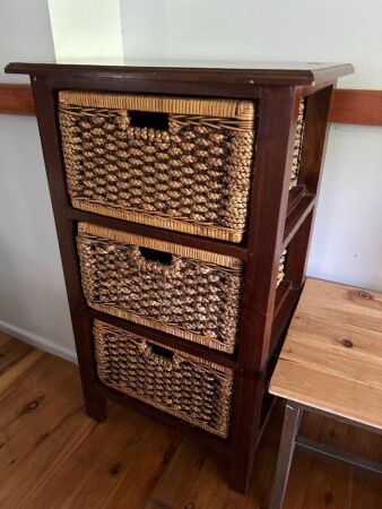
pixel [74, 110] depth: 1.03 m.
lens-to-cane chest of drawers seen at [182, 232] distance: 1.01 m.
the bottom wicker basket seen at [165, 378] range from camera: 1.21 m.
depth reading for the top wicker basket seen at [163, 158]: 0.97 m.
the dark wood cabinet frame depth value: 0.95 m.
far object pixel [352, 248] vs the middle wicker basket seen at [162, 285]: Pixel [352, 248].
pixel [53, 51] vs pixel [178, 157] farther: Pixel [53, 51].
